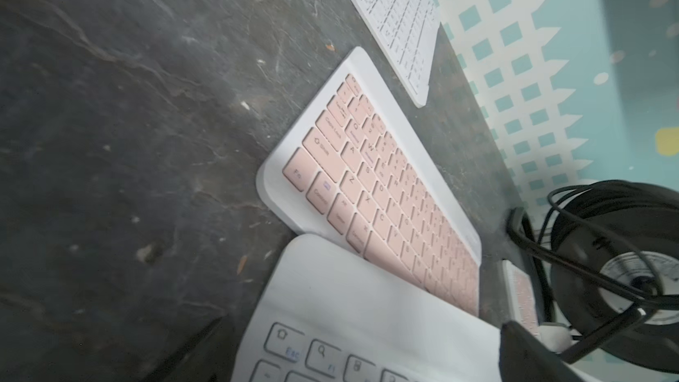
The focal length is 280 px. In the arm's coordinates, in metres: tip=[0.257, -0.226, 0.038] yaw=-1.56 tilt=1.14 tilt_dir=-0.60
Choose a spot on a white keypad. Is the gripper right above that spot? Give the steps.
White keypad: at (285, 344)
Going straight down, the gripper lands at: (301, 329)
Gap right in the image ≈ -0.006 m
Gap up in the image ≈ -0.005 m
Image right, in the arm's axes = (cos(yaw), sin(yaw)) = (cos(-1.56), sin(-1.56)) = (0.011, -1.000)
Image up, in the arm's axes = (-sin(yaw), cos(yaw)) = (1.000, 0.011)
Move = gap right · image right + gap up · image up = -0.006 · (0.011, -1.000) + (-0.005) · (1.000, 0.011) = (-0.005, 0.006) m
Goal = tip + move = (0.257, -0.226) + (-0.005, 0.006) = (0.252, -0.220) m
Length of the move = √((-0.005)² + 0.006²) = 0.008 m
Lined up (within 0.02 m)? 0.008 < 0.02, so yes
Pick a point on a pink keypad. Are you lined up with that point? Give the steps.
Pink keypad: at (356, 178)
Going straight down, the gripper lands at: (301, 329)
Gap right in the image ≈ 0.038 m
Gap up in the image ≈ 0.076 m
Image right, in the arm's axes = (cos(yaw), sin(yaw)) = (cos(-1.56), sin(-1.56)) = (0.011, -1.000)
Image up, in the arm's axes = (-sin(yaw), cos(yaw)) = (1.000, 0.011)
Move = gap right · image right + gap up · image up = 0.038 · (0.011, -1.000) + 0.076 · (1.000, 0.011) = (0.076, -0.037) m
Goal = tip + move = (0.257, -0.226) + (0.076, -0.037) = (0.333, -0.263) m
Length of the move = √(0.076² + (-0.037)²) = 0.085 m
Lined up (within 0.02 m)? 0.085 ≥ 0.02, so no
